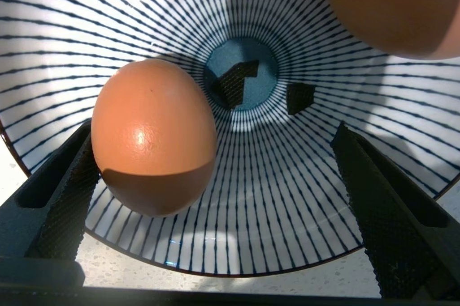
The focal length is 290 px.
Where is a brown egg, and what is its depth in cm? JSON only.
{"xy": [153, 127], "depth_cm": 8.3}
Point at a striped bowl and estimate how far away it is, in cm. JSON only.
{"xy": [57, 33], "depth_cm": 10.3}
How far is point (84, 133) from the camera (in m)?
0.104
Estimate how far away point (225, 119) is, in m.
0.131
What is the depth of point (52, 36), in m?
0.103
